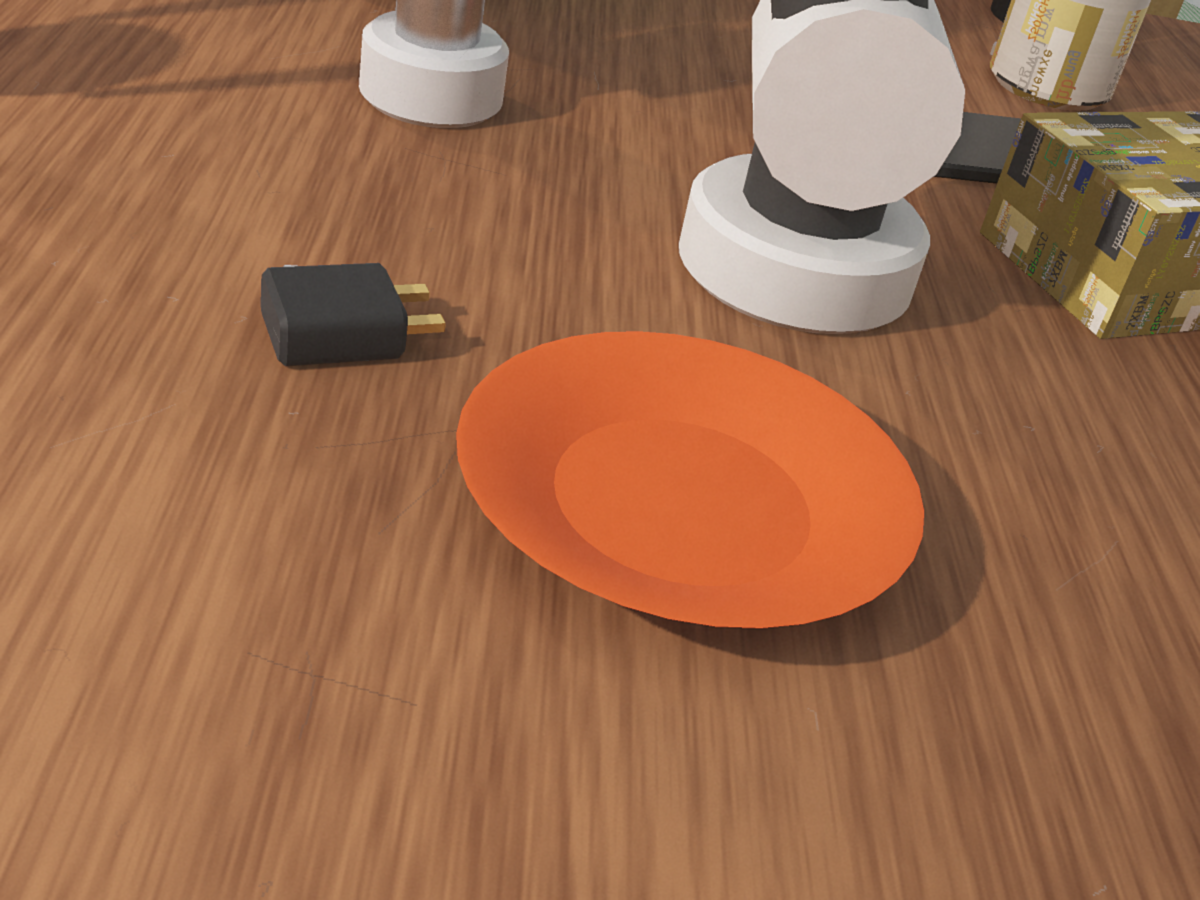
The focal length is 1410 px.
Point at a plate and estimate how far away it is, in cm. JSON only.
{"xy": [690, 479], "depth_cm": 49.0}
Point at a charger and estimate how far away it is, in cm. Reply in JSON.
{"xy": [340, 313], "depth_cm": 50.6}
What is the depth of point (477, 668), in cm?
40.8
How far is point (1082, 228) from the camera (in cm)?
63.4
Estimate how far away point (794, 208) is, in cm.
58.3
